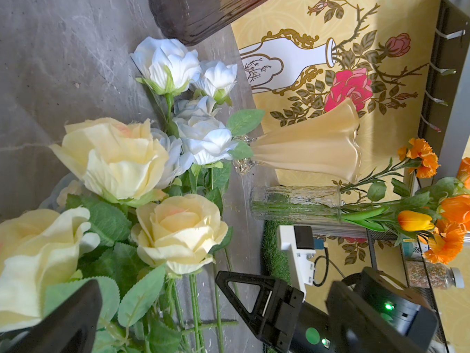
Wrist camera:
> Measured horizontally, which is nearer the right border of the photo: the soft cream bloom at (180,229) or the orange fabric rose at (446,246)?
the orange fabric rose
> After a 180-degree roll of the camera about its lens axis, is the orange fabric rose at (446,246) pictured to the left or right of the soft cream bloom?
left
> To focus on the soft cream bloom instead of the orange fabric rose at (446,246), should a photographer set the lens farther or nearer?
nearer
